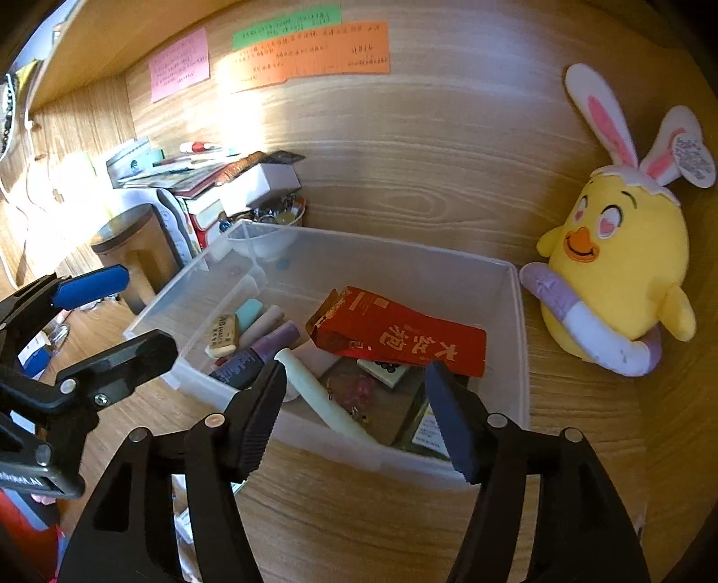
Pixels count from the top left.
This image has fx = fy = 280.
<question>Range to the spot at pixel (x=142, y=372) (centimetres)? Just the number.</question>
<answer>7.9</answer>
<question>depth from camera for the red packet at (x=400, y=332)
[centimetres] Just the number.</question>
<answer>20.3</answer>
<question>Are the camera and the brown-lidded jar at (x=130, y=251) more than 53 centimeters apart? True or false?</question>
<answer>False</answer>
<question>Is the camera more than 40 centimeters away from the eraser at (x=223, y=334)? True or false?</question>
<answer>False</answer>
<question>Looking at this photo, is the purple bottle at (x=265, y=352) farther from the camera than the spot at pixel (x=326, y=432)? True or false?</question>
<answer>True</answer>
<question>By what amount is the spot at pixel (x=328, y=181) deeper than the spot at pixel (x=203, y=310) (centimetres)? Just the number.</question>
<answer>9.0</answer>
<question>The spot at pixel (x=300, y=458) is how far from the camera (centimetres)? Just the number.</question>
<answer>16.5</answer>
<question>Tell me the distance from the camera to the spot at pixel (x=122, y=235). [centimetres] Just the number.</question>
<answer>20.1</answer>
